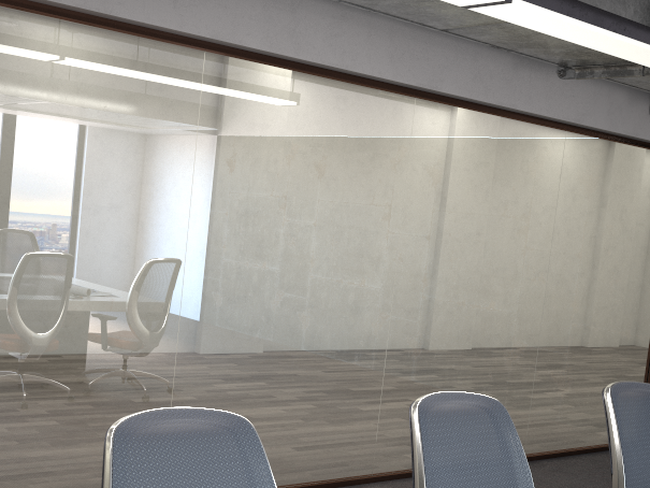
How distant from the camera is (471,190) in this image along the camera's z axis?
631 cm

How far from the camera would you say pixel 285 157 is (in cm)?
526

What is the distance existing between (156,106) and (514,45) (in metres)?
2.07

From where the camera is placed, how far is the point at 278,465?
5435 millimetres

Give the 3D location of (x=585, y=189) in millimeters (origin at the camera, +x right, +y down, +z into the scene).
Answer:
(1895, -391, 7141)

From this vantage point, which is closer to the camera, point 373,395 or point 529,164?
point 373,395

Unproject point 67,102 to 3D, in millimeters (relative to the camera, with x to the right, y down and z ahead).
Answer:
(-1191, -653, 4372)

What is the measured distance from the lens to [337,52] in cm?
527

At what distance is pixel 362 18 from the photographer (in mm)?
5367

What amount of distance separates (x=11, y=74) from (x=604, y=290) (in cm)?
493

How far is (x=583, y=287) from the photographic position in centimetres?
726

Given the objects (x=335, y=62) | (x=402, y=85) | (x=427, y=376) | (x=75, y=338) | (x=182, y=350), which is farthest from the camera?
(x=427, y=376)

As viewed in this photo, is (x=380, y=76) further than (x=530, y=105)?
No

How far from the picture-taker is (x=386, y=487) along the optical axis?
19.3 feet

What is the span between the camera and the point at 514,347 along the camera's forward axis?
6.78m

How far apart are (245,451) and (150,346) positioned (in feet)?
8.86

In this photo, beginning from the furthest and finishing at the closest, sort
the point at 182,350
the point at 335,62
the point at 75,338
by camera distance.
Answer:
the point at 335,62 → the point at 182,350 → the point at 75,338

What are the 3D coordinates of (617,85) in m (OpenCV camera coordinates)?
(2.09, -1.13, 7.05)

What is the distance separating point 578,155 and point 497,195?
0.92 metres

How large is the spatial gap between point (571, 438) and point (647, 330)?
3.96ft

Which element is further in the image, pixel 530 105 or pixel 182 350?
pixel 530 105

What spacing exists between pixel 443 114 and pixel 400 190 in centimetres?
59

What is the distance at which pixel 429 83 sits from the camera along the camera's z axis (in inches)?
227
